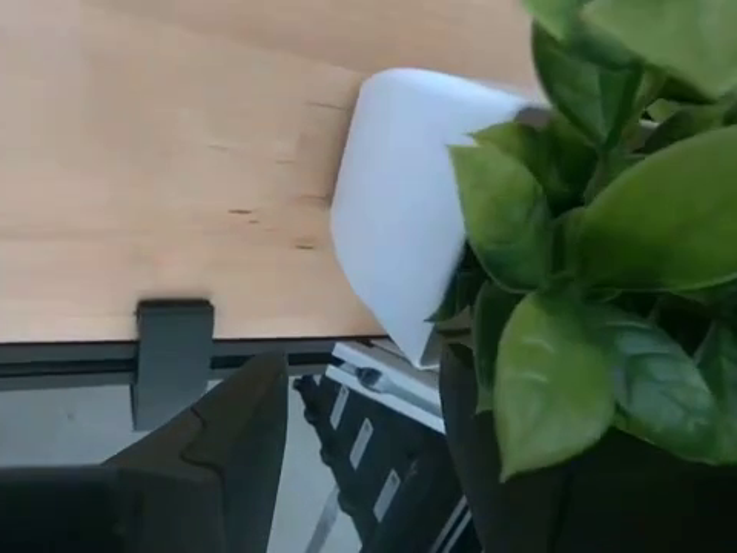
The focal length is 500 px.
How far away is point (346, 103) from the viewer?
159 millimetres

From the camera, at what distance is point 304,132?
6.20 inches

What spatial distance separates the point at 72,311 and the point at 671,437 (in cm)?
16.1

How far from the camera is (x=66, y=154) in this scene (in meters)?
0.129

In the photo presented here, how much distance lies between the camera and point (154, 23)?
12.2 cm

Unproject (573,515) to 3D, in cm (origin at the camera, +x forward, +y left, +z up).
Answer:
(6.4, -2.5, -3.0)

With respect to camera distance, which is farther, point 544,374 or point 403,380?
point 403,380

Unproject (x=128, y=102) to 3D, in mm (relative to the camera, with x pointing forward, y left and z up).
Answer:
(129, 65, 47)

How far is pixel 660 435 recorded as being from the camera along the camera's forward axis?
0.073 meters

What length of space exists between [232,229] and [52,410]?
3.618ft

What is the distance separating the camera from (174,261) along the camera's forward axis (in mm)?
161

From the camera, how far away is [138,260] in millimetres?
155

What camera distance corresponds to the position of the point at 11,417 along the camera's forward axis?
96.4 cm

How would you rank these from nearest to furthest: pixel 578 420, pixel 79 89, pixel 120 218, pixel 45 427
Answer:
pixel 578 420 → pixel 79 89 → pixel 120 218 → pixel 45 427

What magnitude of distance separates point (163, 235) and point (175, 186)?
0.057 ft

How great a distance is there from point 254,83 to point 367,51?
0.037 metres

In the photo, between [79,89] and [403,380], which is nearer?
[79,89]

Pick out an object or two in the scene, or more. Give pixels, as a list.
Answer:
- plant (633,231)
